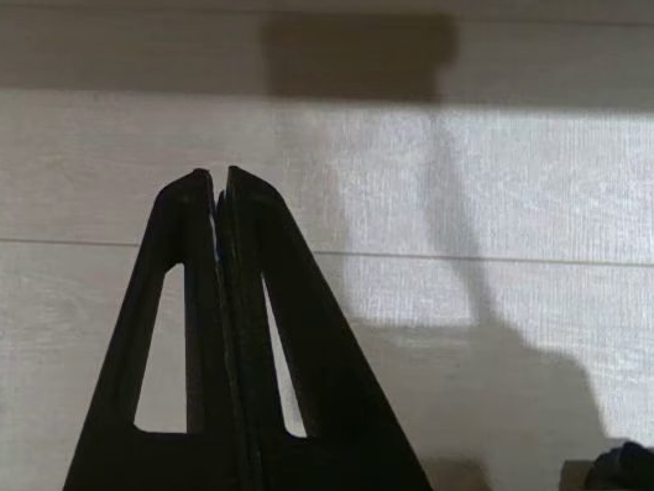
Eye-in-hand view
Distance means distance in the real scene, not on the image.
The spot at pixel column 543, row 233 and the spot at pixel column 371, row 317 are 0.15 m apart.
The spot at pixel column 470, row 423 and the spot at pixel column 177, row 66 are 0.36 m apart.
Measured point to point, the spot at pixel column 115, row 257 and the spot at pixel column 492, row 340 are 0.30 m apart.
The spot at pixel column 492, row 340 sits 0.66 m from the camera.
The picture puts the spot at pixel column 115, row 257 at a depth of 0.61 m.
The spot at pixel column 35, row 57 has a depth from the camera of 0.62 m.
